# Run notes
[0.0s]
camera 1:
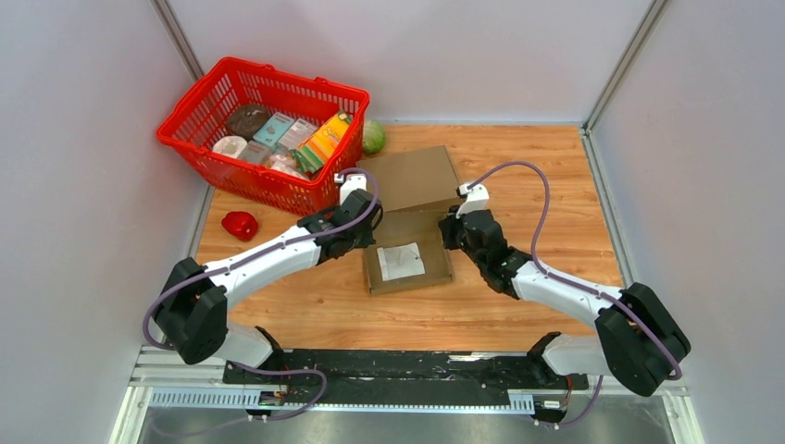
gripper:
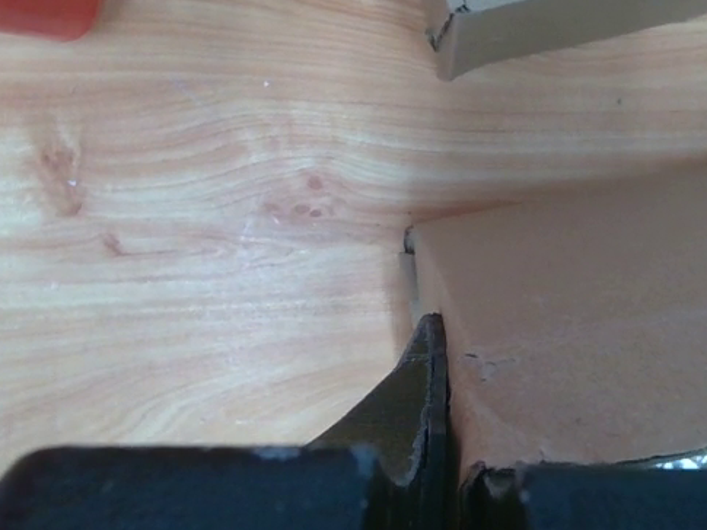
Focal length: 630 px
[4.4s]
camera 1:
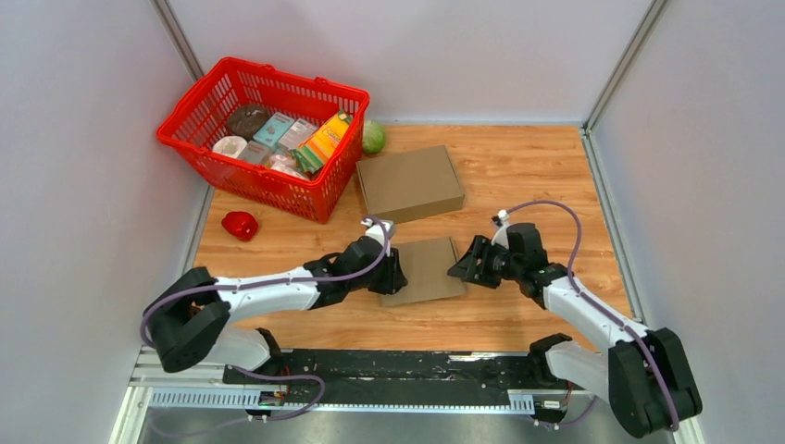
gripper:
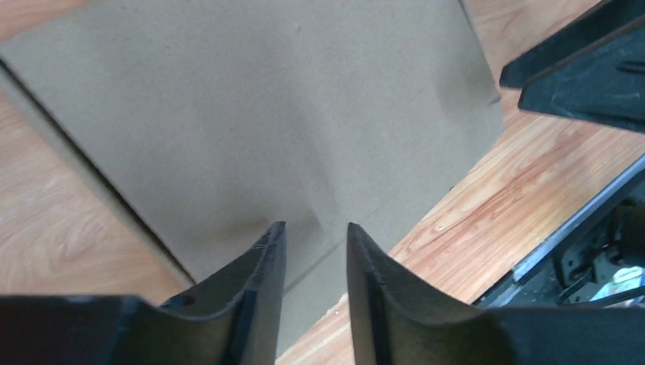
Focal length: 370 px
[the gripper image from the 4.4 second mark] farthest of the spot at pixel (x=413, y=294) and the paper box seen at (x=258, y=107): the paper box seen at (x=258, y=107)
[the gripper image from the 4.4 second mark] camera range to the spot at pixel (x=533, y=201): 12.0 inches
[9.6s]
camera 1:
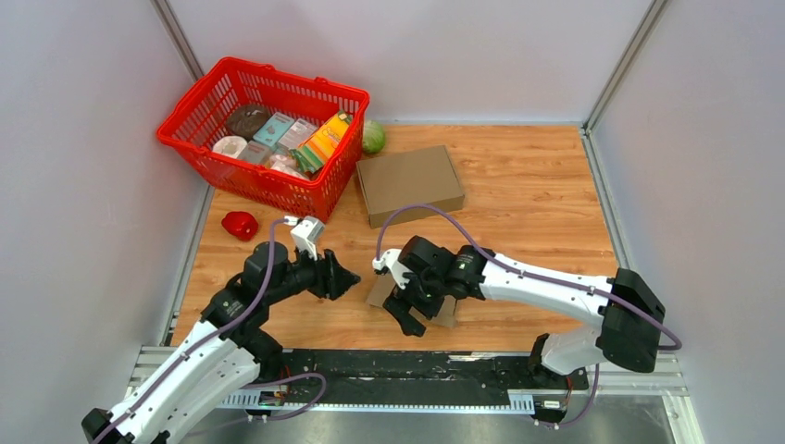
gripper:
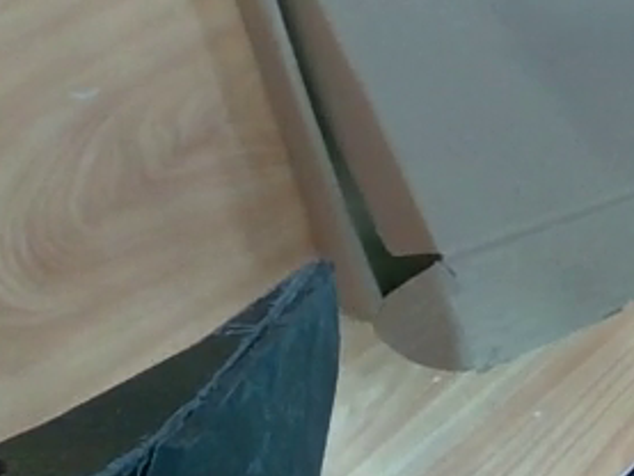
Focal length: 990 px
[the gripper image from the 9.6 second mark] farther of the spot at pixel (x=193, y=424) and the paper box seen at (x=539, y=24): the paper box seen at (x=539, y=24)
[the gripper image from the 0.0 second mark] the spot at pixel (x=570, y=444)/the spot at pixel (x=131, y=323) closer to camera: the spot at pixel (x=570, y=444)
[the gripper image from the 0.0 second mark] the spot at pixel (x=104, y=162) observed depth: 9.7 inches
